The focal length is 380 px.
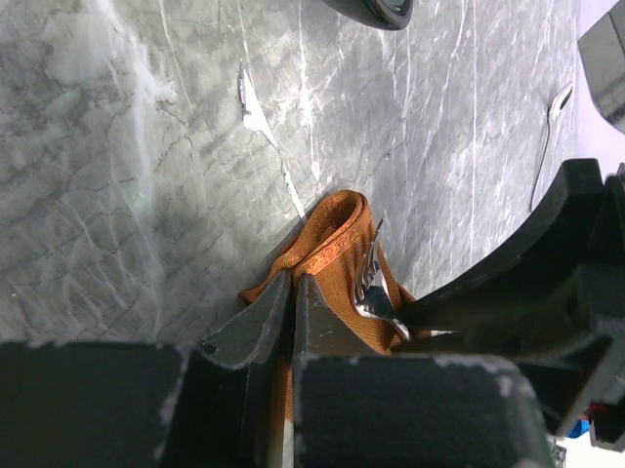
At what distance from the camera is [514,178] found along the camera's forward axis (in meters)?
0.379

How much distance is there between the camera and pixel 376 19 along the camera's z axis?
12.0 cm

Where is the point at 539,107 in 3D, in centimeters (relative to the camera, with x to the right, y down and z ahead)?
(25.3, -14.3, 41.9)

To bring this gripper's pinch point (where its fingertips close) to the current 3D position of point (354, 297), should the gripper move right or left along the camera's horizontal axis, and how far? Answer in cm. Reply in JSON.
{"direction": "right", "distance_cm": 2.6}

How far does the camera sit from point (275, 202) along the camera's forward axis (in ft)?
0.490

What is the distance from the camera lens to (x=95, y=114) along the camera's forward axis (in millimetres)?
99

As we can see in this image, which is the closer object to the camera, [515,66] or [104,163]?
[104,163]

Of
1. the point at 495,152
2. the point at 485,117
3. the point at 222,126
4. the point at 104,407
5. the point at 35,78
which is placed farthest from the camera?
the point at 495,152

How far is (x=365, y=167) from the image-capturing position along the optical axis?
0.626 ft

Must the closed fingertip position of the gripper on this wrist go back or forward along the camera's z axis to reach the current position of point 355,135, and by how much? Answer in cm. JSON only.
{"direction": "forward", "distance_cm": 3.2}

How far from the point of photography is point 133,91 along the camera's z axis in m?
0.105

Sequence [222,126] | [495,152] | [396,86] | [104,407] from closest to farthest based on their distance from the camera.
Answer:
1. [104,407]
2. [222,126]
3. [396,86]
4. [495,152]

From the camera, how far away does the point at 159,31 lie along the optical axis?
10.9 cm

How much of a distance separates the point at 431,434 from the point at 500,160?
1.187ft

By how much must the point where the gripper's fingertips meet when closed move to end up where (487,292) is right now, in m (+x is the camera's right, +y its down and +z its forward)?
(0.083, 0.007, 0.016)

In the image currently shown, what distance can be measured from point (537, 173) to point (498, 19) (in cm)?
21.1

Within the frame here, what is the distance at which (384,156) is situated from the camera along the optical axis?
202mm

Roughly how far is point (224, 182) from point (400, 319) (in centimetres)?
12.4

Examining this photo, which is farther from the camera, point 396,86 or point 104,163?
point 396,86

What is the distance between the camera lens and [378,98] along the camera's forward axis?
0.629 ft

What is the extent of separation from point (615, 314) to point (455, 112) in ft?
0.634

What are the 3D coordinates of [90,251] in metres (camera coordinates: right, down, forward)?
(-0.060, 0.004, 0.102)

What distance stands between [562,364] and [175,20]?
0.537 feet

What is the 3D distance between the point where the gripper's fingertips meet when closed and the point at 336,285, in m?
0.025

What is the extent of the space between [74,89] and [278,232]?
8.2cm

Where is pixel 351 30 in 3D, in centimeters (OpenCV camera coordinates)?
(1.8, -9.2, 17.0)

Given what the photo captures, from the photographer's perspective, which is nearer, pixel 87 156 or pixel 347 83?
pixel 87 156
